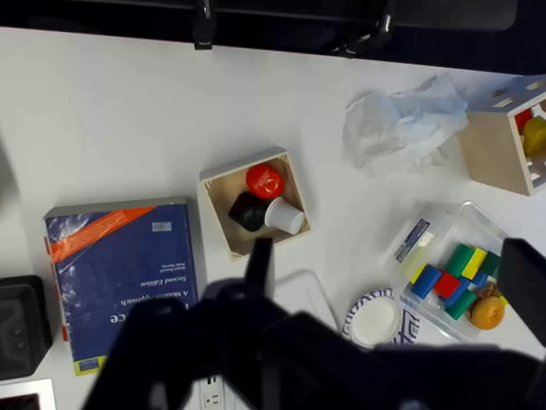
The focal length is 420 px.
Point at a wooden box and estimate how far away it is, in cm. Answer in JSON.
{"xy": [224, 178], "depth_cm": 63.8}
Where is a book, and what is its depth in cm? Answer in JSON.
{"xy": [118, 242], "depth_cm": 57.8}
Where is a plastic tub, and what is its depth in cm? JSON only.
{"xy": [447, 225], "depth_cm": 73.6}
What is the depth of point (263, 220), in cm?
63.3
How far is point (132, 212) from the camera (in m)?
0.578
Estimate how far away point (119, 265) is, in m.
0.584
